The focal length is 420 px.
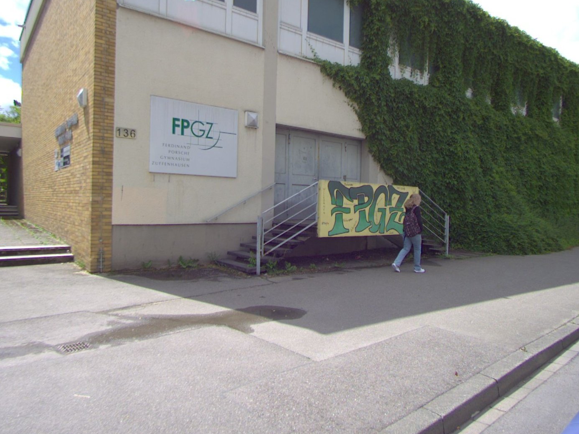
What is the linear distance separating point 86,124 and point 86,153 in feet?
1.72

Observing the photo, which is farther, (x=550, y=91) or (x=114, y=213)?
(x=550, y=91)

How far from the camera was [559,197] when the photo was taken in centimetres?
1909

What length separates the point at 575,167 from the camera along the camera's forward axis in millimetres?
20187

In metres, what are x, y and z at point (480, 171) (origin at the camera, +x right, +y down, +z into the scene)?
(6.51, -1.50, 14.67)

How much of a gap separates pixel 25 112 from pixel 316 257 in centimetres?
1403

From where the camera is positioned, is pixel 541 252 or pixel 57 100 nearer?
pixel 57 100

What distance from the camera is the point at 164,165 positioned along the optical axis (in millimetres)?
8088

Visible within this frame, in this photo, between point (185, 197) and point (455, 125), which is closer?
point (185, 197)

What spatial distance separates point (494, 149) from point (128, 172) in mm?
13288

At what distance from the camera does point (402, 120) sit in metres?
12.4

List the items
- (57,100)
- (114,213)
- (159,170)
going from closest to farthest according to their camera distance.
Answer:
(114,213) → (159,170) → (57,100)

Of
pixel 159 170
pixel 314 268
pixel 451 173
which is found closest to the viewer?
pixel 159 170

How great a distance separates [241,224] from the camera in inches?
368

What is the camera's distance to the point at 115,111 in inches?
295

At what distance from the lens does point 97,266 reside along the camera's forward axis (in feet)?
24.3

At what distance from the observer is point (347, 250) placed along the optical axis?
11.6 m

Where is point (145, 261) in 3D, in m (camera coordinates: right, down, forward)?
(-2.82, 0.84, 7.99)

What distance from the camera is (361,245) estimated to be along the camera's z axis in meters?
12.0

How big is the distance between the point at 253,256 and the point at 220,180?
6.19 ft

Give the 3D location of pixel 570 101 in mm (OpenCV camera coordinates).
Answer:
(13619, -5420, 20967)

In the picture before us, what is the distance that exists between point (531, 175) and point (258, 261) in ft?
45.8

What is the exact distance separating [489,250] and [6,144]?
21605mm
